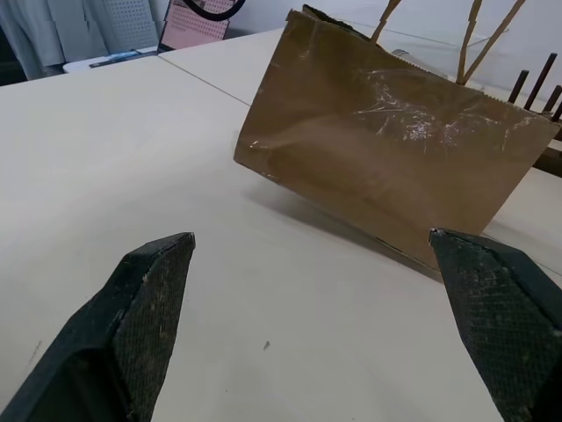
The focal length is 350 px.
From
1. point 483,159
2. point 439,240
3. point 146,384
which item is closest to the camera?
point 146,384

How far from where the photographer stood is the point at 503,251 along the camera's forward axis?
7.5cm

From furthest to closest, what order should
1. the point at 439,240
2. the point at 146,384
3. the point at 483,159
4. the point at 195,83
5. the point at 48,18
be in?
the point at 48,18 > the point at 195,83 > the point at 483,159 > the point at 439,240 > the point at 146,384

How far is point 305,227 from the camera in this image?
30.9 centimetres

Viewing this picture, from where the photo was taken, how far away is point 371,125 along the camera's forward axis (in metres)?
0.256

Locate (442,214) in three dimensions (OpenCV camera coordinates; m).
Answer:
(0.121, 0.001, 0.253)

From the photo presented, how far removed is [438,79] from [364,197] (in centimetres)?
9.6

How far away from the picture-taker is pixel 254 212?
12.69 inches

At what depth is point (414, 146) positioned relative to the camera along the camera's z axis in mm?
249

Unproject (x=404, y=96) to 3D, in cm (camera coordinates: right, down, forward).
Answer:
(9.0, -8.2, 24.4)

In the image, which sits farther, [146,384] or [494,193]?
[494,193]

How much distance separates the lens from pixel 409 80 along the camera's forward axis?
241 mm

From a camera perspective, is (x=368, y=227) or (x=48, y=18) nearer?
(x=368, y=227)

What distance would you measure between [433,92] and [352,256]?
136mm

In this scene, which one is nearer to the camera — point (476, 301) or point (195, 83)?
point (476, 301)

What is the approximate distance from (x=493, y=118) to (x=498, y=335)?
0.207 metres

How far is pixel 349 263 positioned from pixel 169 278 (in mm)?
215

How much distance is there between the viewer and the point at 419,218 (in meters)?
0.258

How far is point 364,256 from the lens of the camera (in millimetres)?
284

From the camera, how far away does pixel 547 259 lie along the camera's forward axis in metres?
0.285

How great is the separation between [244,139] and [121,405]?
0.244 metres

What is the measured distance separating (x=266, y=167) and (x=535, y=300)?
0.236 m

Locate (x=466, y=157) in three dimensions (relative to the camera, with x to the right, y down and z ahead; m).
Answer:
(0.132, -0.038, 0.240)
